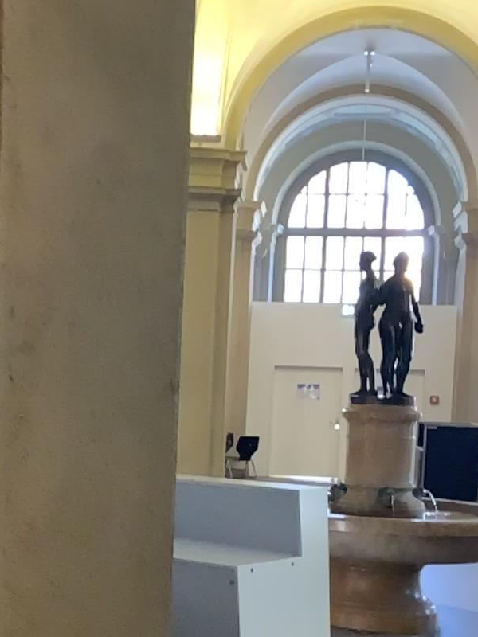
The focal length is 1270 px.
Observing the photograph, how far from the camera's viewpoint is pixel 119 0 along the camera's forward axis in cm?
236

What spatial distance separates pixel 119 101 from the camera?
7.76 ft

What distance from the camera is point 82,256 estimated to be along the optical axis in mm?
2303

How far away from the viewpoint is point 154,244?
243cm

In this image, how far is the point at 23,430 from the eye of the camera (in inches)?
85.3

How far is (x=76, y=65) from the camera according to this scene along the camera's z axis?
2287mm

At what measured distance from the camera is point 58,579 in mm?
2235

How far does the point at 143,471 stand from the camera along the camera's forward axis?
2.44 m
